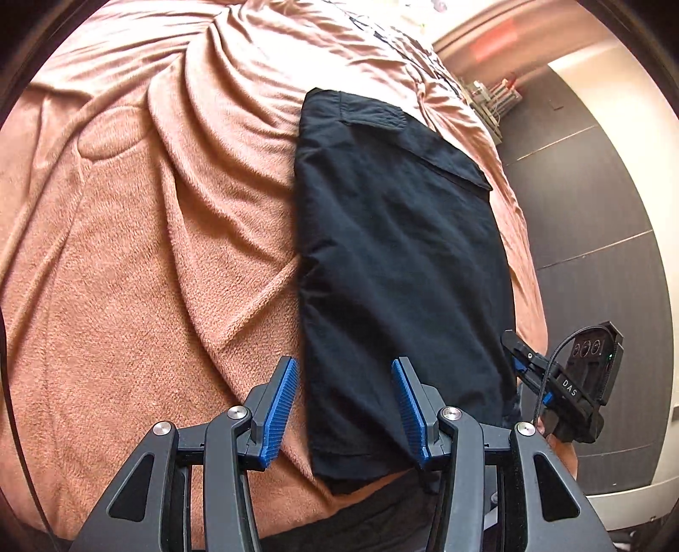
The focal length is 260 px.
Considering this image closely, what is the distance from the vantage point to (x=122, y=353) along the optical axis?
87 millimetres

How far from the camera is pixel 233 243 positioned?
0.136 m

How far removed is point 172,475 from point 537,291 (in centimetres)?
81.1

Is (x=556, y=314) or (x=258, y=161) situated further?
(x=556, y=314)

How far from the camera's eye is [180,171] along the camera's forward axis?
0.120 m

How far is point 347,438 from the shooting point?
0.139 meters

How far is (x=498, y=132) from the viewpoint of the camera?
1186 mm

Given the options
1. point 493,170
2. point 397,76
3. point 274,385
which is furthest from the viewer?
point 493,170

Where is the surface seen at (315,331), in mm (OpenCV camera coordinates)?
(-15, 21, 150)

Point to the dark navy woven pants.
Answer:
[399, 263]

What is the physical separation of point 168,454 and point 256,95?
0.791 feet

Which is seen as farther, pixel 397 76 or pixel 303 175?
pixel 397 76

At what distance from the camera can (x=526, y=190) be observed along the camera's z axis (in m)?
1.169

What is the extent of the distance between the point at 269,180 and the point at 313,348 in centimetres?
11.1

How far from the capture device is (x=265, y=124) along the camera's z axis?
0.163 meters

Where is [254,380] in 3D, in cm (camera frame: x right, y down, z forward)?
(-4.6, 4.5, 12.8)

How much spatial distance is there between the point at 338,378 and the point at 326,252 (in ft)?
0.245

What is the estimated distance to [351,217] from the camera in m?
0.171
